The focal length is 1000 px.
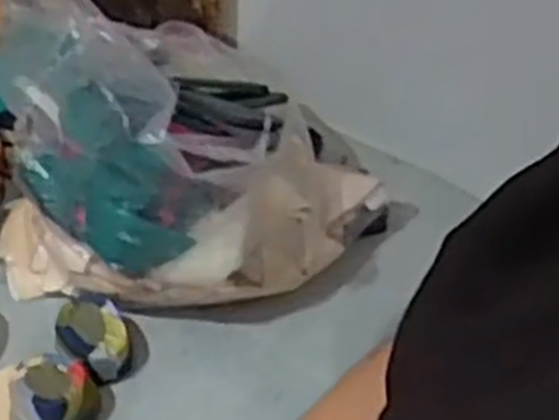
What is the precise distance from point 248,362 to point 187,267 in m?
0.080

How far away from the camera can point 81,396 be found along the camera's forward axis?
64.3cm

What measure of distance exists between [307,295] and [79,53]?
24.3 centimetres

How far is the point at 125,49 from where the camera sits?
0.677 metres

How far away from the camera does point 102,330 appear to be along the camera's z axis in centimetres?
69.1

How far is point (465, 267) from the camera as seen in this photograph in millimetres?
343

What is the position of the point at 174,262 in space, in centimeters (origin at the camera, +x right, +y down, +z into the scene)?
(-7.3, 3.7, 69.6)

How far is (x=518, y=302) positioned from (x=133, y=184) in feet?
1.314

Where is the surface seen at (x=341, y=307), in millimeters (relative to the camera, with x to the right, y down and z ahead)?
(45, 72, 750)

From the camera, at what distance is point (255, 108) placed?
2.442 ft

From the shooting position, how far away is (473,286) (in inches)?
13.16

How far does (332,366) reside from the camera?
2.327ft

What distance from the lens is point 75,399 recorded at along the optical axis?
2.107 feet

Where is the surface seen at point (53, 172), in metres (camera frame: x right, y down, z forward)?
(-0.156, -0.027, 0.680)

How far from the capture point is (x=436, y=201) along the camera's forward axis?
820 mm

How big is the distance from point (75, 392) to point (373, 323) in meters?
0.229

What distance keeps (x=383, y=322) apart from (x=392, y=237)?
74 mm
